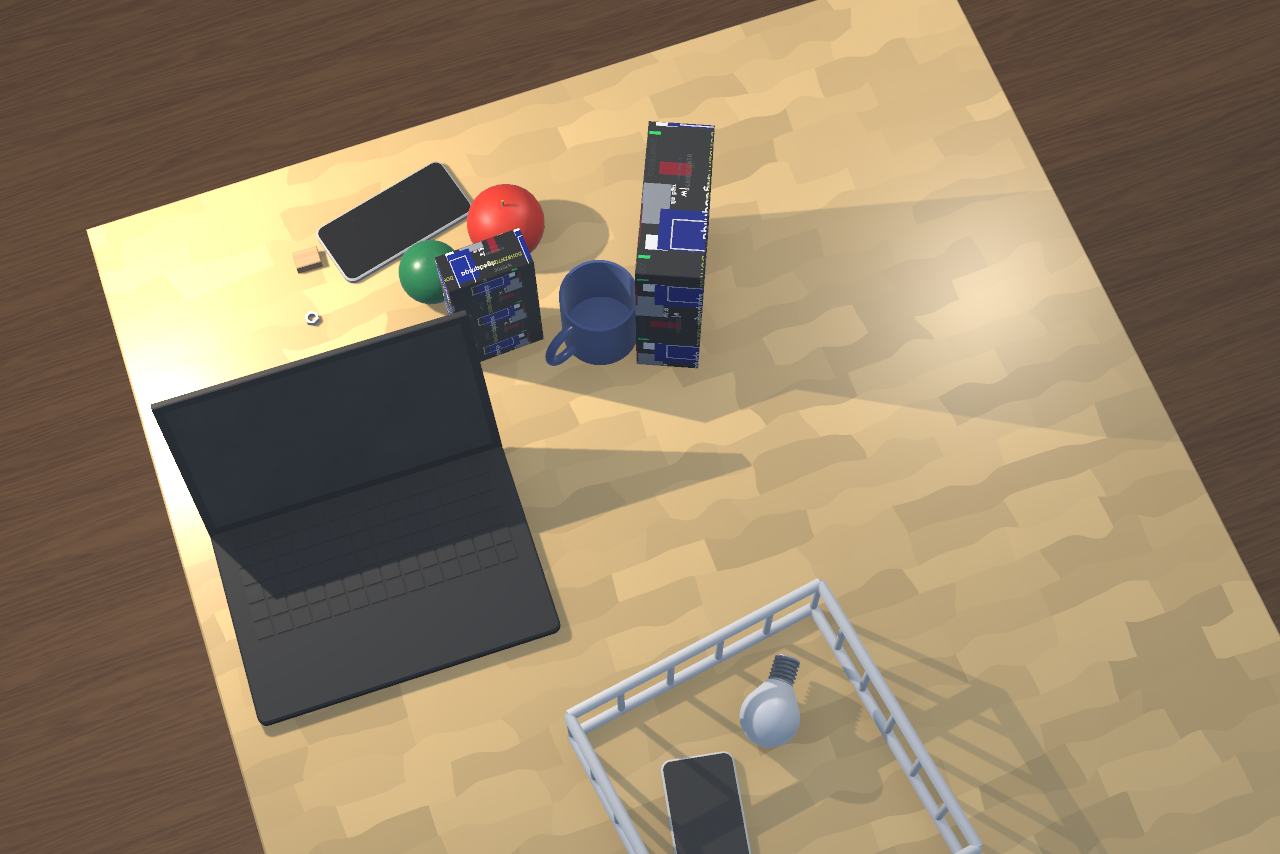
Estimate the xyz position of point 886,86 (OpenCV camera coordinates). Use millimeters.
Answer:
(271, -374, 2052)

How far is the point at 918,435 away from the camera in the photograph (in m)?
1.898

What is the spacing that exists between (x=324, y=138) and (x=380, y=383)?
1.273 metres

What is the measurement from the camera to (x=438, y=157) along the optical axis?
202.1 centimetres

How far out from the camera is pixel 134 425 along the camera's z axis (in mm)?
2772

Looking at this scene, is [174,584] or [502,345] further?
[174,584]

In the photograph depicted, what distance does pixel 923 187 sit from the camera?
2005 mm

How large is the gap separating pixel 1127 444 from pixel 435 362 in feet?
2.307

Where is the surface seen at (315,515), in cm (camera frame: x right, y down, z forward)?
(-32.3, 8.8, 185.6)

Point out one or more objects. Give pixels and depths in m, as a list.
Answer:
- phone [394, 222]: 1.983 m
- box [494, 292]: 1.801 m

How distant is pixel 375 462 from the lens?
184.6 cm

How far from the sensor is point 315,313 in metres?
1.945

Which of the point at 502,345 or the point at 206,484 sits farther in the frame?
the point at 502,345

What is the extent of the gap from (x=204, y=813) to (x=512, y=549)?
95.0 cm

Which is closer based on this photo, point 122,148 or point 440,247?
point 440,247

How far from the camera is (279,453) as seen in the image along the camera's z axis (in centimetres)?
179.9

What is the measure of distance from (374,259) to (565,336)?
24.6 cm

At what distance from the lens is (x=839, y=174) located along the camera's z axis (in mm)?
2011
